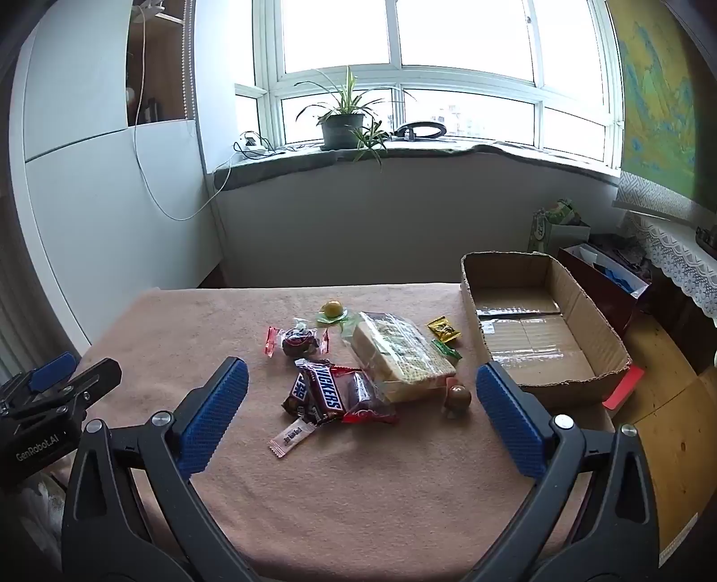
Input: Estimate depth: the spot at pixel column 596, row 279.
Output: ~54.8 centimetres.
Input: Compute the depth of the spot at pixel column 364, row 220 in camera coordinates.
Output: ~83.0 centimetres.
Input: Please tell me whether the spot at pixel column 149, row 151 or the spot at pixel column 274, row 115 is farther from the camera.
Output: The spot at pixel column 274, row 115.
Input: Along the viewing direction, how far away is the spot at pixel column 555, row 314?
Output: ~33.8 centimetres.
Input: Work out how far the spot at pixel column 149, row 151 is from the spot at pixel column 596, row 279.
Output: ~122.7 centimetres.
